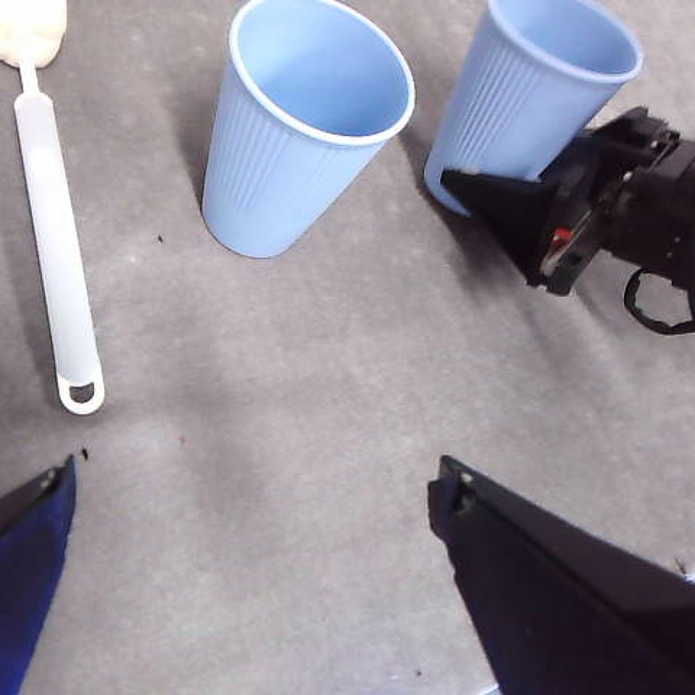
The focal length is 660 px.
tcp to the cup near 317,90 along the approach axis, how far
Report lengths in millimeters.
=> 239 mm
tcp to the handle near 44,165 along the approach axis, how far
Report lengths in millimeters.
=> 224 mm
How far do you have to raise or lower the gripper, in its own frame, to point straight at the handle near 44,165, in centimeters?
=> up 4.2 cm
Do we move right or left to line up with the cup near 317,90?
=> right
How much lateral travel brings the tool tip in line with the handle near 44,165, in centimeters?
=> left 10.3 cm
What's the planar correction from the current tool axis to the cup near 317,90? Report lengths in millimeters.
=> right 29 mm, up 76 mm
